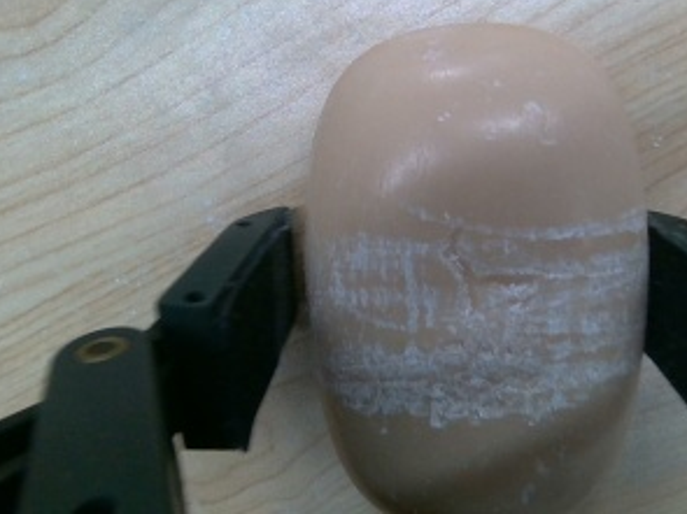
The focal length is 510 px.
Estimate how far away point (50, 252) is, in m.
0.106
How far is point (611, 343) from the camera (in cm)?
7.2
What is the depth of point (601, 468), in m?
0.080
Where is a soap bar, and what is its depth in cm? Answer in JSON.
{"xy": [478, 217], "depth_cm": 6.6}
